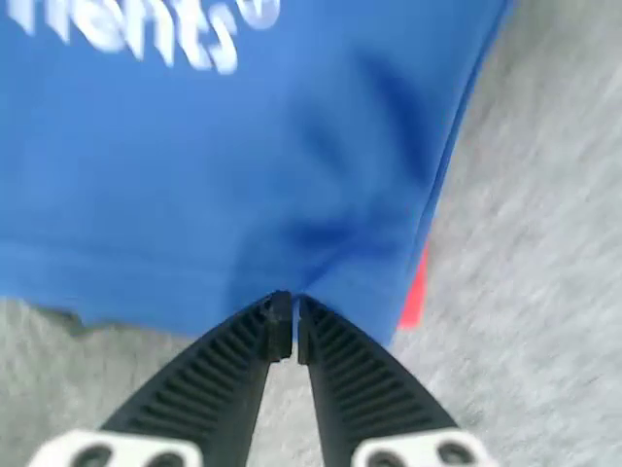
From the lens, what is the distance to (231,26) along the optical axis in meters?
0.12

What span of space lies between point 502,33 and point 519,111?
3.1 cm

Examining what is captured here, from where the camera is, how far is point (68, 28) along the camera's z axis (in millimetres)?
123

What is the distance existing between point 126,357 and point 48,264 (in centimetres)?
8.4

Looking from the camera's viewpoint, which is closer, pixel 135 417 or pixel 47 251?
pixel 135 417

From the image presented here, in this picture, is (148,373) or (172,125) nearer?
(172,125)

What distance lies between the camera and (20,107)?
4.98 inches

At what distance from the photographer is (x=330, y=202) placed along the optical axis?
137 mm

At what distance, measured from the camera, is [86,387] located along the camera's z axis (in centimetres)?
20.7

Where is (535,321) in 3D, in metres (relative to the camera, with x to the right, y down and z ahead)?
(0.106, 0.043, 0.216)

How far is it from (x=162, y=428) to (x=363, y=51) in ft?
0.35

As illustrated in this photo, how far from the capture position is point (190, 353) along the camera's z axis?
0.10 m

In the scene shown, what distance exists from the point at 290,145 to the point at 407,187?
3.9 cm

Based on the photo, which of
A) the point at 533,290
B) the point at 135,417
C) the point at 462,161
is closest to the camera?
the point at 135,417

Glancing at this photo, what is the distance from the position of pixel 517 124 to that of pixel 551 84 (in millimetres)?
19

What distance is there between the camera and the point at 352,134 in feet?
0.43

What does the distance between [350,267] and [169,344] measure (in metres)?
0.11

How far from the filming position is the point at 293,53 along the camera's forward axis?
0.12m

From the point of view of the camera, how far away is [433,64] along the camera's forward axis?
0.12m

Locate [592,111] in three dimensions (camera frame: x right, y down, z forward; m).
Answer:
(0.112, -0.051, 0.182)

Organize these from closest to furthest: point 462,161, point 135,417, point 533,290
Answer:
point 135,417 → point 462,161 → point 533,290

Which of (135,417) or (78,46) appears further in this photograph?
(78,46)

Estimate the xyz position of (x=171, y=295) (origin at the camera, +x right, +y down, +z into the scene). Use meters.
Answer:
(-0.048, 0.020, 0.140)
